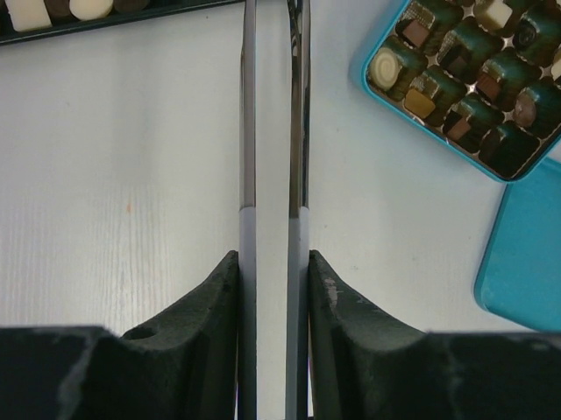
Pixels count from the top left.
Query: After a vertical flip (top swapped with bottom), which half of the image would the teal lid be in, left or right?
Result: Right.
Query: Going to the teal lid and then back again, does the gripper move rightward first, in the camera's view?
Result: Yes.
